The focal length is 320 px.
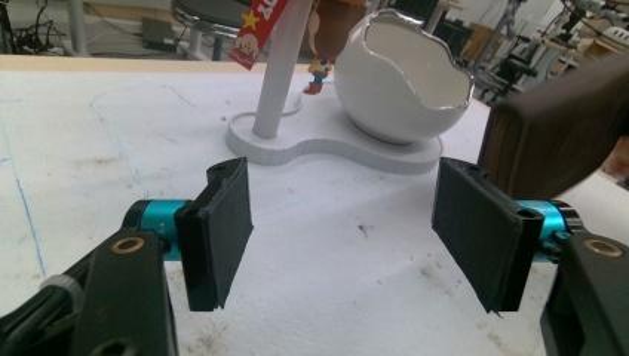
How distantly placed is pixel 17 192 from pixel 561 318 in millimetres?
234

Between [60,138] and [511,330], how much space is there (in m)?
0.315

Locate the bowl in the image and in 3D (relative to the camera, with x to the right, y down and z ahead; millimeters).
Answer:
[401,79], at (70, -80, 260)

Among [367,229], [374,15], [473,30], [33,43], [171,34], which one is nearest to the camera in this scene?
[367,229]

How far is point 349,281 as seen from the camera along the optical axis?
0.626 feet

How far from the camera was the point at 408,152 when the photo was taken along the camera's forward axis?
0.324 metres

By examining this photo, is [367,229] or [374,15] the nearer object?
[367,229]

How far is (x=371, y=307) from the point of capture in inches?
7.12

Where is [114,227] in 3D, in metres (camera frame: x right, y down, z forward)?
(-0.106, 0.026, 0.170)

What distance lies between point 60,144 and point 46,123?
0.026m

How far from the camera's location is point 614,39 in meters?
2.413

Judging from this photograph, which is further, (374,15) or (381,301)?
(374,15)

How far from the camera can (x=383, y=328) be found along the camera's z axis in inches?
6.82

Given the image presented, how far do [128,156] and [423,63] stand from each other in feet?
0.973

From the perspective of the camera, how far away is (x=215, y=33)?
1.004 m

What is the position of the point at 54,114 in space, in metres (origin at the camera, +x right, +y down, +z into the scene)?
(-0.184, -0.045, 0.226)

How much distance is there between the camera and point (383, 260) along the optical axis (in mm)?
213

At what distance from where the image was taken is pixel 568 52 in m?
2.917

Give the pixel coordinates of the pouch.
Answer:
(554, 135)
